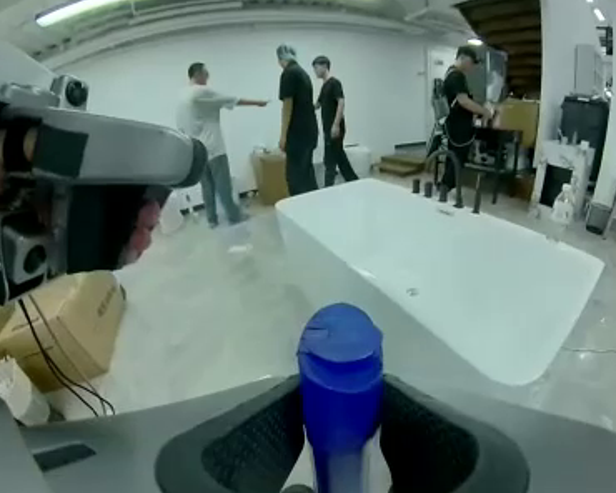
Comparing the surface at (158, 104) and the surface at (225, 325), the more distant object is the surface at (158, 104).
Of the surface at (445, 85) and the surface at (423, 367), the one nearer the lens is the surface at (423, 367).
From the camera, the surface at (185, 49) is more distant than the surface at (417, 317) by 2.22 metres.
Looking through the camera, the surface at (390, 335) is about 0.71 metres away.
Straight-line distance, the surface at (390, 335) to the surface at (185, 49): 4.05 metres.
